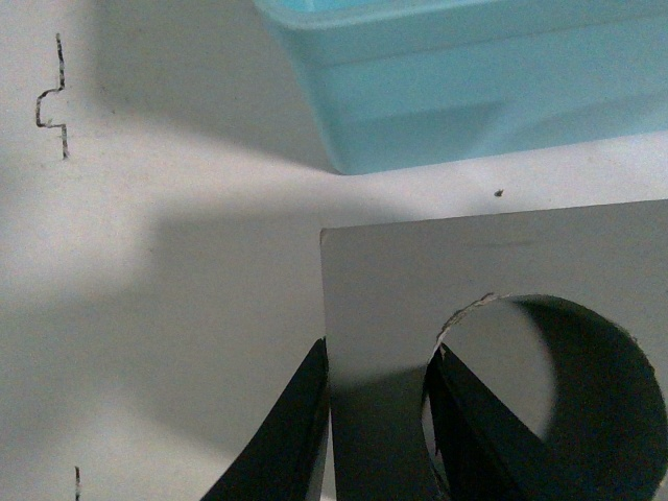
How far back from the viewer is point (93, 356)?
0.182 metres

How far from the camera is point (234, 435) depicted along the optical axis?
0.170m

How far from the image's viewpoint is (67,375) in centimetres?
18.1

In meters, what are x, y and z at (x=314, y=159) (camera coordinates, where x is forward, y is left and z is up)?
(0.192, 0.009, 0.045)

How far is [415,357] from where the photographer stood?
0.299 feet

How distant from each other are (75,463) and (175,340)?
0.212ft

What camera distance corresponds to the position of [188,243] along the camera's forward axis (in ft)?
0.620

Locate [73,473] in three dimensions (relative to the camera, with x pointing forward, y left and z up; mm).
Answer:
(172, 109, -91)

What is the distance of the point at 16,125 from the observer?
0.688 feet

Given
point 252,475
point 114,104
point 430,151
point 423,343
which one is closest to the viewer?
point 252,475

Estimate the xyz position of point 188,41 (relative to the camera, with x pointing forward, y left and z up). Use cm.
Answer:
(21.2, 7.4, 11.0)

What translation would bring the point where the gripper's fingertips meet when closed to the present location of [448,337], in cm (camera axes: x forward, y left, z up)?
(0.3, -2.0, 0.1)

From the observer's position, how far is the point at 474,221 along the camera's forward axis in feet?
0.315

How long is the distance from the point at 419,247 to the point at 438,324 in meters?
0.018

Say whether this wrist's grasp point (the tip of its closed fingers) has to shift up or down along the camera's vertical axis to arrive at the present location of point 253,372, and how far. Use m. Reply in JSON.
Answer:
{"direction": "down", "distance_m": 0.027}

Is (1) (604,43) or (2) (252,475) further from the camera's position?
(1) (604,43)

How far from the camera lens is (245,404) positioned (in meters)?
0.172

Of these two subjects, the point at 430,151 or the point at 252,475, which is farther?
the point at 430,151

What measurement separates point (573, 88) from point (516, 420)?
0.104 m

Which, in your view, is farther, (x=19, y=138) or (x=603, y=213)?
(x=19, y=138)

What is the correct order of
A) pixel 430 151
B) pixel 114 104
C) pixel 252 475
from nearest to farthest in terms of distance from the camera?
pixel 252 475 < pixel 430 151 < pixel 114 104

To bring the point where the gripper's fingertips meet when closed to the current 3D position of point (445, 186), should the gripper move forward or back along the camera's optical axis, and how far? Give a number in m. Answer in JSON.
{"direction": "forward", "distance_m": 0.083}

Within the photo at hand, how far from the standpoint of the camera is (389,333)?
9.2 centimetres

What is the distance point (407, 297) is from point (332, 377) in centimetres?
2.4

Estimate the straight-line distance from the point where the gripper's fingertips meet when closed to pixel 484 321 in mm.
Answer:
30

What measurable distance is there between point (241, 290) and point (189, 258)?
29 millimetres

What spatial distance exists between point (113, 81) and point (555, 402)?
0.235m
